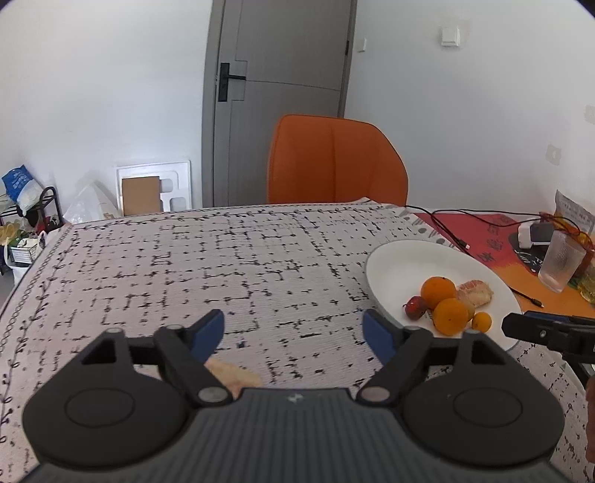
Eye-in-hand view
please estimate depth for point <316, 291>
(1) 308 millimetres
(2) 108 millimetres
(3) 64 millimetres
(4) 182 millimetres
(1)
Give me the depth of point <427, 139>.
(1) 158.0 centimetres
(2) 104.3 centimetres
(2)
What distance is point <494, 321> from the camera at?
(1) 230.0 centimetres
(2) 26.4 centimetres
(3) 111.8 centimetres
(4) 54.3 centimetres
(2)
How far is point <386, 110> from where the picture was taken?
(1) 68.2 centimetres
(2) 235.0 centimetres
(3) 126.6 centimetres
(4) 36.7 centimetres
(3)
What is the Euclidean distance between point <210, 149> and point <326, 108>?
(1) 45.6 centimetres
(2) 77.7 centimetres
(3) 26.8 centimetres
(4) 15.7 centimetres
(2)
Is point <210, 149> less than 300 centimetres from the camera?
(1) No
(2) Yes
(2)
